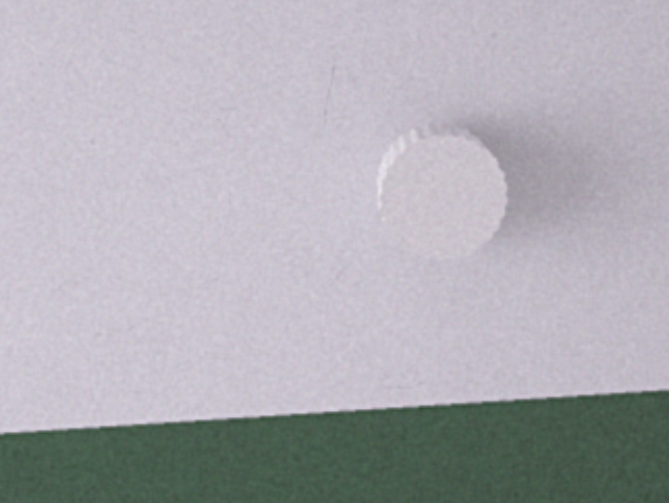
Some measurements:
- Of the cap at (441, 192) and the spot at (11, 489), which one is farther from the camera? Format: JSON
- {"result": "spot at (11, 489)"}
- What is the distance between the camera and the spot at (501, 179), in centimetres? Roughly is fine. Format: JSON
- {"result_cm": 32}
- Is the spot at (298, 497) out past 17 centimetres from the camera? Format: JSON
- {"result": true}
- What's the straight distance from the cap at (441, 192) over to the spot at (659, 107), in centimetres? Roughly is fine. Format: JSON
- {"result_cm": 10}
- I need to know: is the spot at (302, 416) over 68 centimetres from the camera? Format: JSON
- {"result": false}
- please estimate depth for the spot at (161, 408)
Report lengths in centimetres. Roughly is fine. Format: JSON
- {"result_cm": 38}
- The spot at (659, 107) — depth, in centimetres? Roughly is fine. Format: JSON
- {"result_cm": 34}
